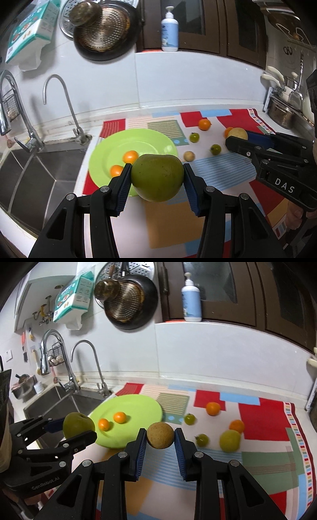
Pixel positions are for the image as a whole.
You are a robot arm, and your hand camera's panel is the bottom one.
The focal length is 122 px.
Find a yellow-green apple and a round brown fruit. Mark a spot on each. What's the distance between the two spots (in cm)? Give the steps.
Yellow-green apple: at (229, 440), depth ≈ 20.3 cm
Round brown fruit: at (160, 435), depth ≈ 10.5 cm
Difference across the image ≈ 14.6 cm
Depth difference = 20.3 - 10.5 = 9.8 cm
Straight-line distance = √(difference across the image² + depth difference²) = √(14.6² + 9.8²) = 17.6 cm
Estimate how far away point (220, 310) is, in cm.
31.2
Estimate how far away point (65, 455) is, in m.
0.09
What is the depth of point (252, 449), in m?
0.21
